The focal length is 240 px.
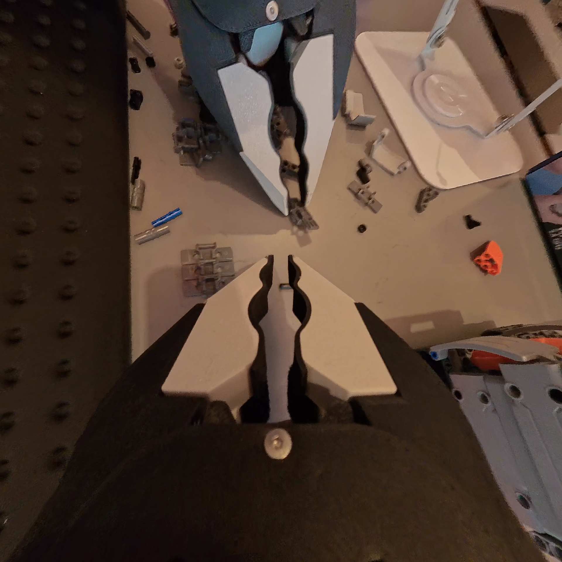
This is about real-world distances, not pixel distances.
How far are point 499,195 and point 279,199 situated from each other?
0.276m

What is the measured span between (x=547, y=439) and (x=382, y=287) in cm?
12.9

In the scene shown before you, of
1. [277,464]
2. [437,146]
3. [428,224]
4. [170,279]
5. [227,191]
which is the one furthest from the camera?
[437,146]

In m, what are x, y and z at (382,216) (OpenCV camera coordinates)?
(0.100, -0.064, 0.233)

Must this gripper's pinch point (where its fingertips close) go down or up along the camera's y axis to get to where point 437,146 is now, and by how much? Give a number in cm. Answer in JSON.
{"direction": "up", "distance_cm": 14.0}

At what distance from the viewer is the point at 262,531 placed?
0.039m

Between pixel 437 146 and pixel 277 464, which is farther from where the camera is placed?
pixel 437 146

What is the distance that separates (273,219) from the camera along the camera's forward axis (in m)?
0.207

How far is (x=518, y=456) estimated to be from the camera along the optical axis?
12.0 centimetres

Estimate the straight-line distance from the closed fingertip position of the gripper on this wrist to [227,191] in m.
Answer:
0.094

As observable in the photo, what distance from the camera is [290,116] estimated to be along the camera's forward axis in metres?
0.206

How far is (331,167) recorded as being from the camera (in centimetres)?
23.5

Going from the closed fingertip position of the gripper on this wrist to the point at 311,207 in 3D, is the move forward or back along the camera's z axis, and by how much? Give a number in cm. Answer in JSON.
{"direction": "forward", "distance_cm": 6.6}

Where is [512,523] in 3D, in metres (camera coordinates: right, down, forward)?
(0.042, 0.044, 0.043)

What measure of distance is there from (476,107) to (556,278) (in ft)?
0.750

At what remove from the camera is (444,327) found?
0.215 meters

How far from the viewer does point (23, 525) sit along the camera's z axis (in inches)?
4.38

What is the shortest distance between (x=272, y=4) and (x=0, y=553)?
282mm

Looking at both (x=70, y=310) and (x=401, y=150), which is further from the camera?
(x=401, y=150)

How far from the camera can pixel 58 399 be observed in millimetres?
127

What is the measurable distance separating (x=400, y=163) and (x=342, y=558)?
0.298 meters

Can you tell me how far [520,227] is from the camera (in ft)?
0.888

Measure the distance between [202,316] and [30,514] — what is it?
0.447 feet

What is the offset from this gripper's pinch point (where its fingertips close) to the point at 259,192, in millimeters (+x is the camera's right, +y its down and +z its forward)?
(-20, -64, 58)

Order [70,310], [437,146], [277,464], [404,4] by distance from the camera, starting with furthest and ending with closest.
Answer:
[404,4] > [437,146] > [70,310] > [277,464]

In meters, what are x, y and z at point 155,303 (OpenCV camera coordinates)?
(-0.090, 0.016, 0.169)

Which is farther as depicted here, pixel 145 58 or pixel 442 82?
pixel 442 82
